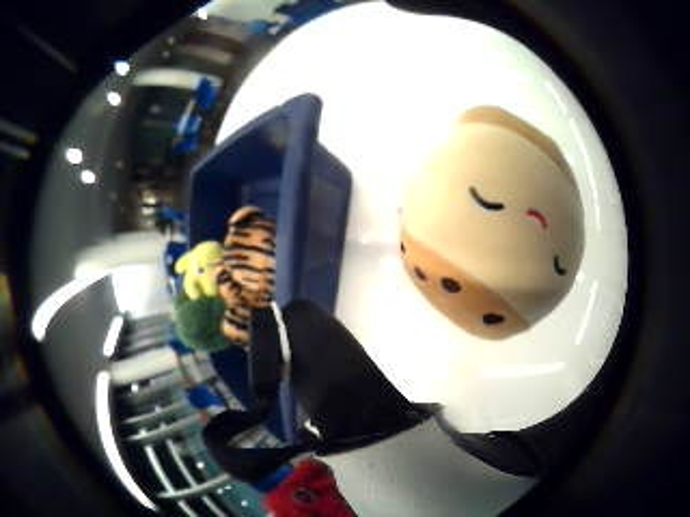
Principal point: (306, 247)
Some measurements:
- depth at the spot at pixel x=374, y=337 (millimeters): 166
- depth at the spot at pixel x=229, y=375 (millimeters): 267
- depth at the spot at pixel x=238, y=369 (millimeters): 289
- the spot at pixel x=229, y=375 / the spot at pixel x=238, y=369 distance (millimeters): 25
